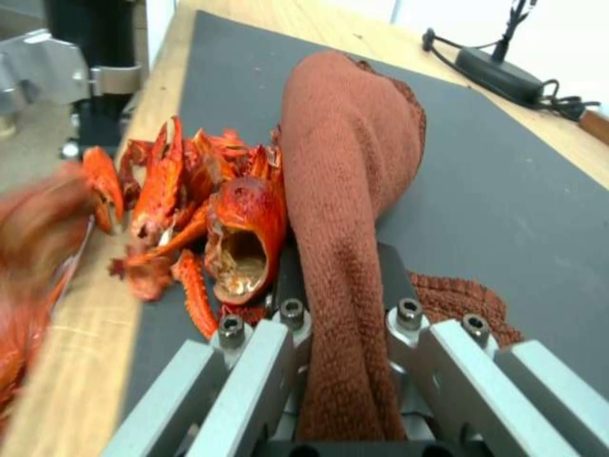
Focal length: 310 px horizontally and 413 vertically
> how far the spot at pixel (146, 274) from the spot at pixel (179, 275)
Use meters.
~0.013 m
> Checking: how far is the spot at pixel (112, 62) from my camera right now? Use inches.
~7.7 in
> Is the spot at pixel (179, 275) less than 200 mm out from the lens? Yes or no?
Yes
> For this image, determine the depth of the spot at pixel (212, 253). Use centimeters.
~12.1 cm
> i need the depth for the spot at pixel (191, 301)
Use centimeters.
~12.3 cm
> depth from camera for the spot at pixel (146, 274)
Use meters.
~0.126 m
